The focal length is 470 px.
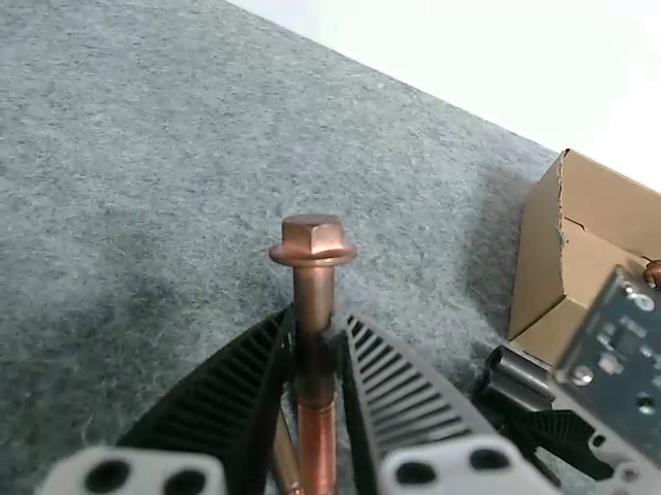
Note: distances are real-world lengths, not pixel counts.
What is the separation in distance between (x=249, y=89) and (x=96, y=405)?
253mm

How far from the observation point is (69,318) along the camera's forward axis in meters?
0.204

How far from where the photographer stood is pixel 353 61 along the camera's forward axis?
437mm

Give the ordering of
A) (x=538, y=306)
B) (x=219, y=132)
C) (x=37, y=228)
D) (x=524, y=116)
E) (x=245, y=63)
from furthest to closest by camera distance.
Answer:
(x=524, y=116) > (x=245, y=63) > (x=219, y=132) > (x=538, y=306) > (x=37, y=228)

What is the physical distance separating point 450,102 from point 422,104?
0.036m

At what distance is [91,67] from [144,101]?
0.152 ft

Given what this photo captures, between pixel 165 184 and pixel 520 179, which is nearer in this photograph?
pixel 165 184

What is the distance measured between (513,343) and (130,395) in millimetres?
202

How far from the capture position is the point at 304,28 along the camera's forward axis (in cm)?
43.5

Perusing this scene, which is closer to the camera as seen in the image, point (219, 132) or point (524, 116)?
point (219, 132)

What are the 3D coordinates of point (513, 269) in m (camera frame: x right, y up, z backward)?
(0.124, -0.015, -0.314)

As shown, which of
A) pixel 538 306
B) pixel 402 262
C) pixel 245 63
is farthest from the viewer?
pixel 245 63

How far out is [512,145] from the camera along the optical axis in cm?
42.6

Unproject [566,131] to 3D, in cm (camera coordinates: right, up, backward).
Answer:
(22.0, 10.8, -43.4)

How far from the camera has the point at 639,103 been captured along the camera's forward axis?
0.402 metres

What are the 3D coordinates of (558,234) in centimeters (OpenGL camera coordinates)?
(13.1, 0.7, -26.8)

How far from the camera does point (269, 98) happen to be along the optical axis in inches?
14.02

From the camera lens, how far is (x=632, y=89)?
0.397 metres

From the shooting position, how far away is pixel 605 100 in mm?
408

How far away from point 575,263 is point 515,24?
0.204 meters

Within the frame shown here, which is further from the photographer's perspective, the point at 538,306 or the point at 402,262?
the point at 402,262

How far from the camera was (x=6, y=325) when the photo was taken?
194mm

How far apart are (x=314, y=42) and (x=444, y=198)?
0.680 feet
